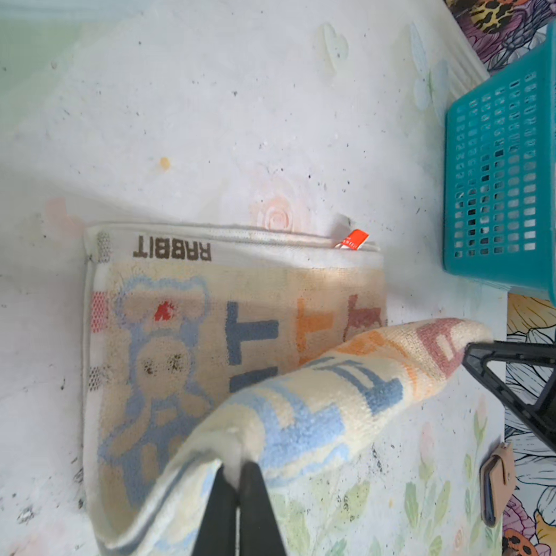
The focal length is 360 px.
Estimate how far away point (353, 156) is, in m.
0.304
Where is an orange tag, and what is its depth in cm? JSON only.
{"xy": [356, 238], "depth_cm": 28.2}
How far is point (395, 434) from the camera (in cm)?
34.7
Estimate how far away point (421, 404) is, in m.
0.385
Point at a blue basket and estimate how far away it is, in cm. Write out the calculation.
Position in the image: (519, 125)
Endpoints: (520, 58), (520, 293)
Span in pixels = 293 - 58 = 235 px
True span ≈ 22.1 cm
Distance = focal length * true span / span in pixels = 360 * 22.1 / 235 = 33.9 cm
